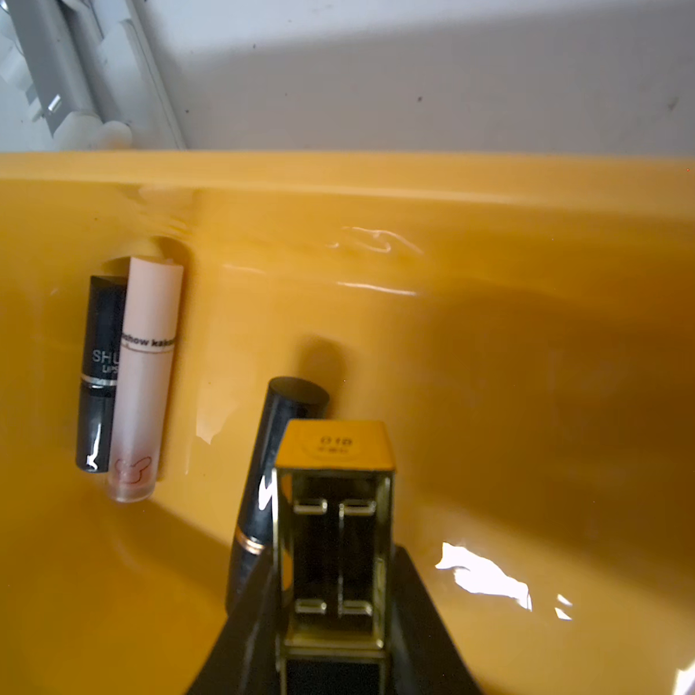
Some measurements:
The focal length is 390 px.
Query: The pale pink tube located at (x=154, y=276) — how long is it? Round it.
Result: Lengthwise, the pale pink tube located at (x=154, y=276) comes in at around 9 cm.
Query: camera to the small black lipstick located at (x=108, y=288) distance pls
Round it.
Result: The small black lipstick located at (x=108, y=288) is at a depth of 15 cm.
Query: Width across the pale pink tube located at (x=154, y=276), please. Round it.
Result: A grasp on the pale pink tube located at (x=154, y=276) requires a jaw opening of about 2 cm.
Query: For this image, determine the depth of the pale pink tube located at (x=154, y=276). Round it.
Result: The estimated depth of the pale pink tube located at (x=154, y=276) from the camera is 14 cm.
